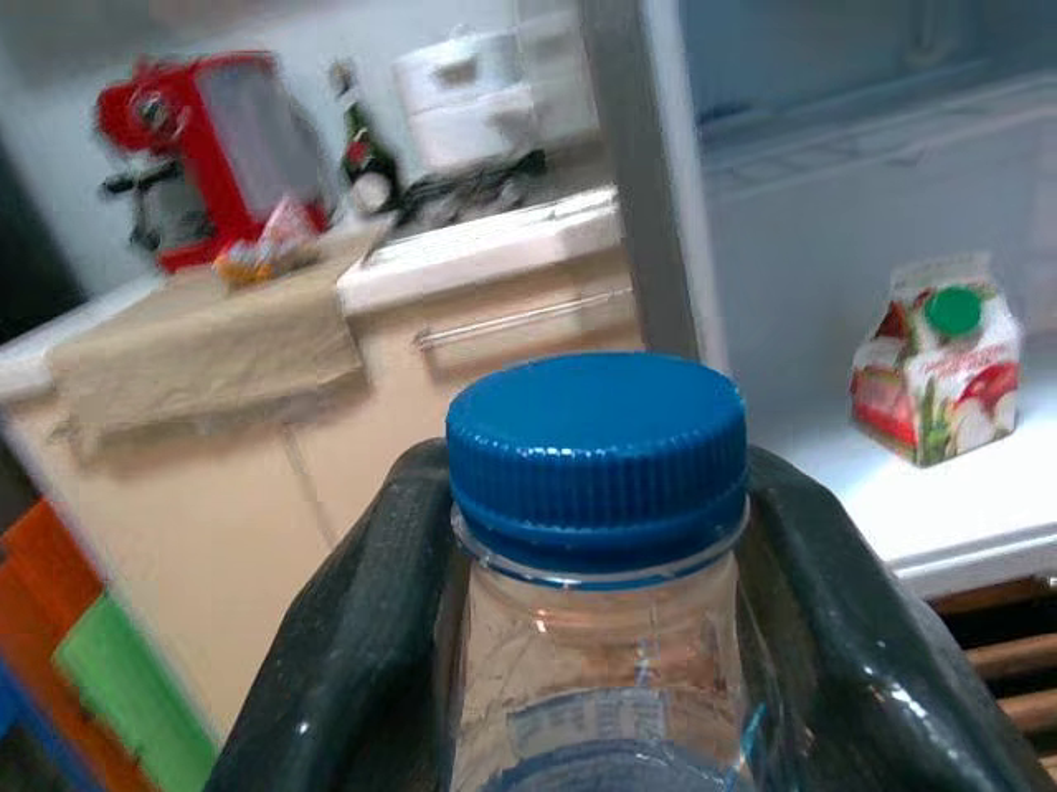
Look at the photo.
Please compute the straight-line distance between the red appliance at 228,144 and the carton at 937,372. Estimated: 36 inches.
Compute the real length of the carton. Maybe 5 inches.
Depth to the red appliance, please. About 36 inches.
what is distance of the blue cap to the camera Its depth is about 2 inches.
